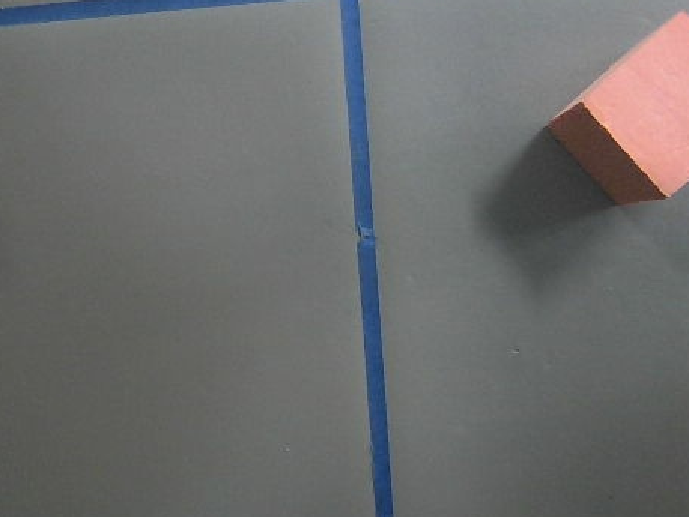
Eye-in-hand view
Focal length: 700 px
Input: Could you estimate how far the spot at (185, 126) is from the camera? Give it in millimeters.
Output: Roughly 376 millimeters.
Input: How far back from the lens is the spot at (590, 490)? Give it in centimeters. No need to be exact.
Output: Approximately 38 centimeters.
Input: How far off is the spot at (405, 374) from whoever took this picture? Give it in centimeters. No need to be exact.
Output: I'd say 38 centimeters.
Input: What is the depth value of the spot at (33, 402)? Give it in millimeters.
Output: About 375 millimeters from the camera.
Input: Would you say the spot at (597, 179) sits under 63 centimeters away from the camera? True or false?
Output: true
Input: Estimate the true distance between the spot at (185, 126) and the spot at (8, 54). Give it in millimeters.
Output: About 105 millimeters.
